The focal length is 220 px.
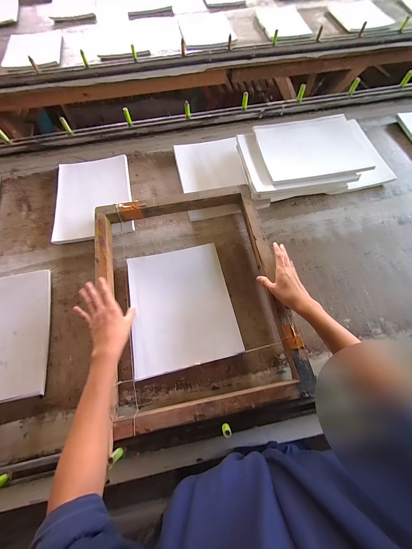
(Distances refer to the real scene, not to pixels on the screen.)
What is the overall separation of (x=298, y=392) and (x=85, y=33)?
66.04 inches

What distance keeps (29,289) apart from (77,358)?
20.2 cm

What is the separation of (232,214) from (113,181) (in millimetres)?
358

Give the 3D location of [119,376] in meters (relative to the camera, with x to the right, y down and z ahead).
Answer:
(-0.176, 0.208, 0.449)

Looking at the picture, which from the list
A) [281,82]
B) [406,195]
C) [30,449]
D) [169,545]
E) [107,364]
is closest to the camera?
[169,545]

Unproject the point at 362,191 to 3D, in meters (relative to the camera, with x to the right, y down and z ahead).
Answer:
(0.452, -0.238, 0.637)

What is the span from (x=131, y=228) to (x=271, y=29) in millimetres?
1176

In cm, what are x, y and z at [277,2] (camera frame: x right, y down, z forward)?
(37.0, -141.0, 114.6)

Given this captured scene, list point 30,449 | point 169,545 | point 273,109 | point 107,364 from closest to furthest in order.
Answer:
point 169,545
point 107,364
point 30,449
point 273,109

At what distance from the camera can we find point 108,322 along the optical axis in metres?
0.414

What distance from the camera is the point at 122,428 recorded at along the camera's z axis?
38.4 cm

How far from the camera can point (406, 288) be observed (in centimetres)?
52.8

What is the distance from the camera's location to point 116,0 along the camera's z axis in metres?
1.151

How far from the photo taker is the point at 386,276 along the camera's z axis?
537mm

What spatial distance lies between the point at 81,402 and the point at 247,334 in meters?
0.326

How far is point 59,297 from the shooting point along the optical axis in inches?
20.52

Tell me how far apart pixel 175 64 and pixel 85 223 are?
80.8cm

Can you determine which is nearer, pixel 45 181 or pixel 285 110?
pixel 45 181

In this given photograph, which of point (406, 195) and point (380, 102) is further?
point (380, 102)

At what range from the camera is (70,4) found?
1.105 m

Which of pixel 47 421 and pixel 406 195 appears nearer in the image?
pixel 47 421

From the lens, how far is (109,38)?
3.416 feet

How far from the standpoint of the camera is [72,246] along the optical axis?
575mm
